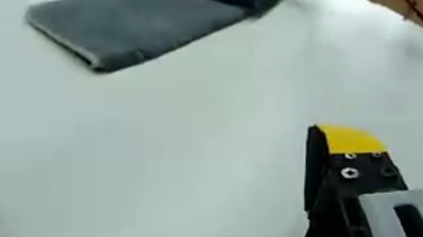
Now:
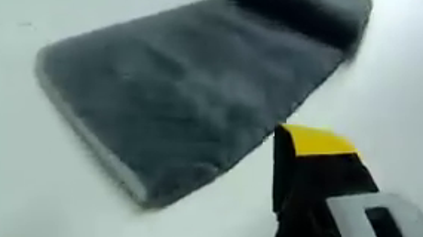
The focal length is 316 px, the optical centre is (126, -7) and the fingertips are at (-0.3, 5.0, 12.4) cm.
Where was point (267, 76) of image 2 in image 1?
[184, 20]
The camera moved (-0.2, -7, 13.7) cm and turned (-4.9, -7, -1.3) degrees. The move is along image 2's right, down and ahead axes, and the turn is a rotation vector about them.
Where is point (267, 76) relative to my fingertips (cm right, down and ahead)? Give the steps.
In image 1: (184, 20)
Lens distortion: too large to triangulate
Estimated depth ≈ 22.9 cm
Right of the camera ≈ 11.3 cm
Down from the camera ≈ 6.6 cm
From the fingertips = (right, down, depth) - fingertips = (11.3, 6.6, 22.9) - (-0.3, 5.0, 12.4) = (11.6, 1.6, 10.5) cm
Is that point where the fingertips would close? no
